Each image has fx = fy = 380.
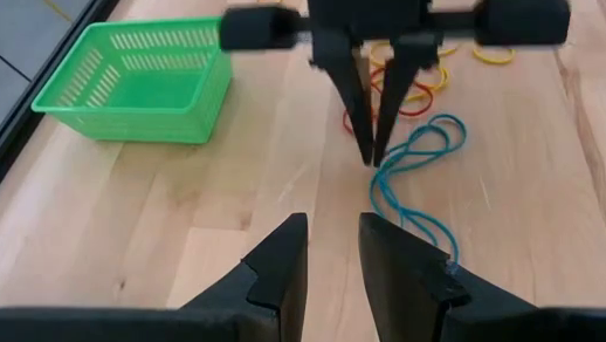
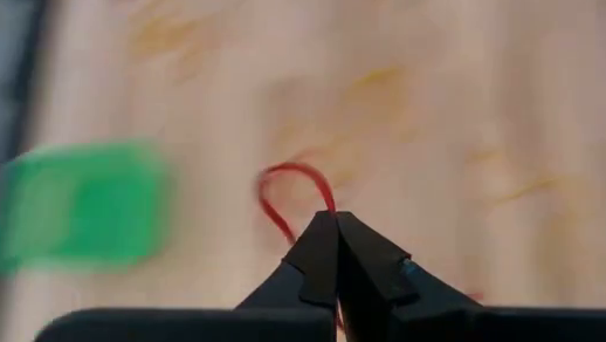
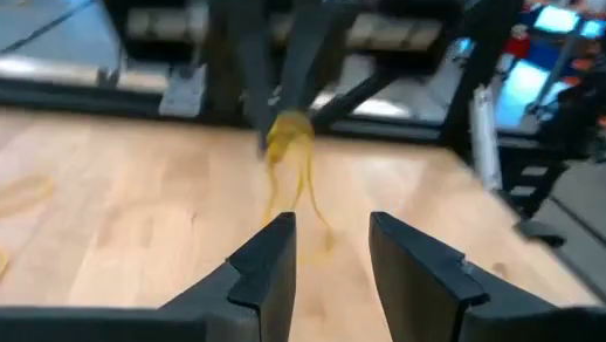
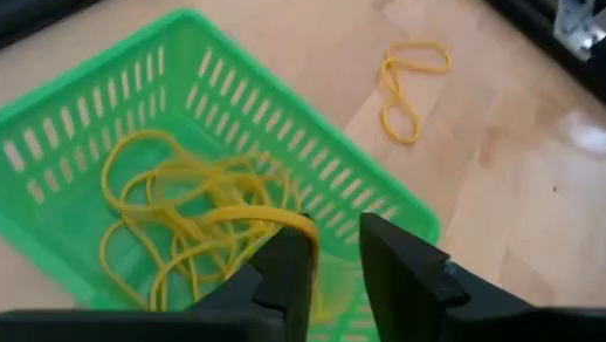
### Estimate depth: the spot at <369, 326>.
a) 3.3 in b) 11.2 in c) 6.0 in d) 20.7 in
c

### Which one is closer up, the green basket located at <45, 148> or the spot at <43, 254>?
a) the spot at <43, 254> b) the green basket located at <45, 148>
a

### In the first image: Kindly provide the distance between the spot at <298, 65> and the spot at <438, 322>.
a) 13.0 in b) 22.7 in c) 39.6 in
a

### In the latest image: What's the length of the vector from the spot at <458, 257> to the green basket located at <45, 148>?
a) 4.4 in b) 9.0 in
b

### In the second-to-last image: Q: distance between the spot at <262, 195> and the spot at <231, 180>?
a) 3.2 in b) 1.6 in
b

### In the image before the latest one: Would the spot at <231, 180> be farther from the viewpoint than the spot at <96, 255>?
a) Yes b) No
a

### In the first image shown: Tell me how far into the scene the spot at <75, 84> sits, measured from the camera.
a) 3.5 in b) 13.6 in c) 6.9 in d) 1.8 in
b

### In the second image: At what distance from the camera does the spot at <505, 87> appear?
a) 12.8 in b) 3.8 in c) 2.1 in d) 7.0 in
a

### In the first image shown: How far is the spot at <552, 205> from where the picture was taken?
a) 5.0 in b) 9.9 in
b

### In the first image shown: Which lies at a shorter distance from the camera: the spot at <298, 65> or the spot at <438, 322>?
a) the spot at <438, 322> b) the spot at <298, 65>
a

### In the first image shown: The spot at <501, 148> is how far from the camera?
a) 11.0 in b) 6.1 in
a

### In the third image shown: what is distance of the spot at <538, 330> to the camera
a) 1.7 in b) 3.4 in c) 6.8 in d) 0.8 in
a

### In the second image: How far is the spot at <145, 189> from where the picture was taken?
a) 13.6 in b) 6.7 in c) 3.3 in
a

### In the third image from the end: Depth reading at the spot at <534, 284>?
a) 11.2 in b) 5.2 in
a

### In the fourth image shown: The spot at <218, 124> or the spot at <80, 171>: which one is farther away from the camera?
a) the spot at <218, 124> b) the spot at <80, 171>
a

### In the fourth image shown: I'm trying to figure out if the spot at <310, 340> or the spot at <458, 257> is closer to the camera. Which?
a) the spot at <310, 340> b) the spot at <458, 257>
a

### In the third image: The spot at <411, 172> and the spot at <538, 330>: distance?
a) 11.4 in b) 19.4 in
b

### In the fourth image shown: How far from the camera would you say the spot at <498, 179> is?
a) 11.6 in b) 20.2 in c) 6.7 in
a

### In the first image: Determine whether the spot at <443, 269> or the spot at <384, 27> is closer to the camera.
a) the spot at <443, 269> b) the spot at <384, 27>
a

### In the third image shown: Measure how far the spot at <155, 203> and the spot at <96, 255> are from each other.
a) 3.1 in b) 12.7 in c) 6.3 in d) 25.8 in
a

